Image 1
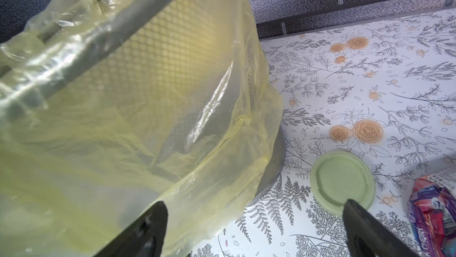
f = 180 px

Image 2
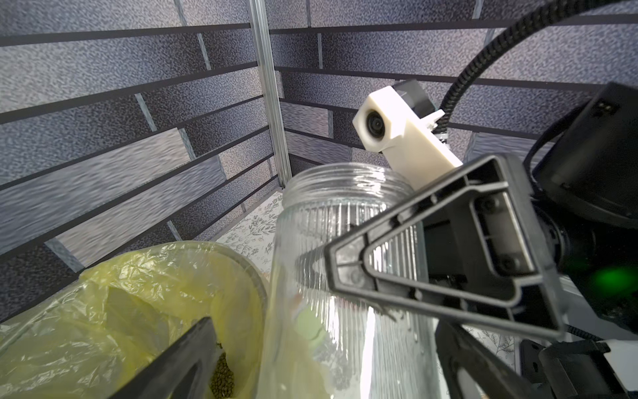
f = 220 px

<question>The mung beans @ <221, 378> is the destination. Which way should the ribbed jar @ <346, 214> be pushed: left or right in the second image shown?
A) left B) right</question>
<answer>A)</answer>
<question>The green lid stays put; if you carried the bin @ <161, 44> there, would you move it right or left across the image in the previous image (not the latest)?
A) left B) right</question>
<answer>B)</answer>
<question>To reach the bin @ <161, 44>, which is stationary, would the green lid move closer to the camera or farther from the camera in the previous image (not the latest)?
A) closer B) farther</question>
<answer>A)</answer>
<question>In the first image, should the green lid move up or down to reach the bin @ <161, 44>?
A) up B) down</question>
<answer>A)</answer>
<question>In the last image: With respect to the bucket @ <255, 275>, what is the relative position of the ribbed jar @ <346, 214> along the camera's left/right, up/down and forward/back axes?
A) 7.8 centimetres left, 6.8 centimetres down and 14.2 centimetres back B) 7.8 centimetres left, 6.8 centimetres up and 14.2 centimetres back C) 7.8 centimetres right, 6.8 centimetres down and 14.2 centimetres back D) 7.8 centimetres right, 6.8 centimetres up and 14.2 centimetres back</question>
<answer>D)</answer>
